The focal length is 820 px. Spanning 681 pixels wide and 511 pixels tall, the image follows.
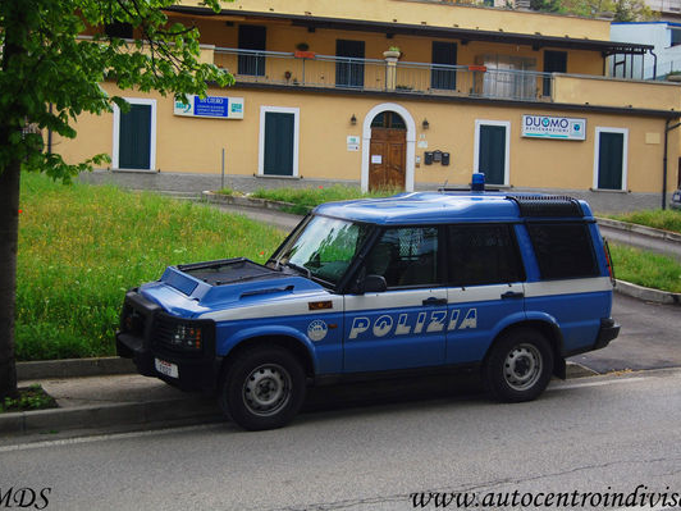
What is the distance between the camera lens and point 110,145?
89.5 ft

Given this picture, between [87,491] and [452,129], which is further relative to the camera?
[452,129]

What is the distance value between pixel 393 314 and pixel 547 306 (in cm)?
171

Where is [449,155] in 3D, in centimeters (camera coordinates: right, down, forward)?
(409, -373, 3061)

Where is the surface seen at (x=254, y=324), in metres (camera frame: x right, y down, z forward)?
(-0.72, 0.58, 6.85)

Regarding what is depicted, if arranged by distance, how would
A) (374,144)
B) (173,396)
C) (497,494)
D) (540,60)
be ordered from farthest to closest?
(540,60), (374,144), (173,396), (497,494)

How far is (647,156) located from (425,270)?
27656 mm

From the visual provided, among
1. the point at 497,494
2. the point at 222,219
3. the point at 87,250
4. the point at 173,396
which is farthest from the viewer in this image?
the point at 222,219

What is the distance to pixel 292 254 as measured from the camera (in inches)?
325

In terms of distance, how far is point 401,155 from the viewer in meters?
30.6

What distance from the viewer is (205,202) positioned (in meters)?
19.5

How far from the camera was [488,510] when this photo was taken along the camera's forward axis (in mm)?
5305

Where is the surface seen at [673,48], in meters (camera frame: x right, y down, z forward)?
(17.60, -10.94, 43.22)

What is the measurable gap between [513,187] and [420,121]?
438 centimetres

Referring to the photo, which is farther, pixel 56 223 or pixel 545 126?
pixel 545 126

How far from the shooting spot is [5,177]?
727 cm

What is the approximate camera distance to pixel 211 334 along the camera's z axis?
21.9ft

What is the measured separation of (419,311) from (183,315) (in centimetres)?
216

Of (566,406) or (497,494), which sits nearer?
(497,494)

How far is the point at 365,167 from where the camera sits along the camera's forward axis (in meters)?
30.1

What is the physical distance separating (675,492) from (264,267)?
431 centimetres

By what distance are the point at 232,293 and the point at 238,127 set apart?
72.6ft

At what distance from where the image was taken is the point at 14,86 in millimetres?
6930
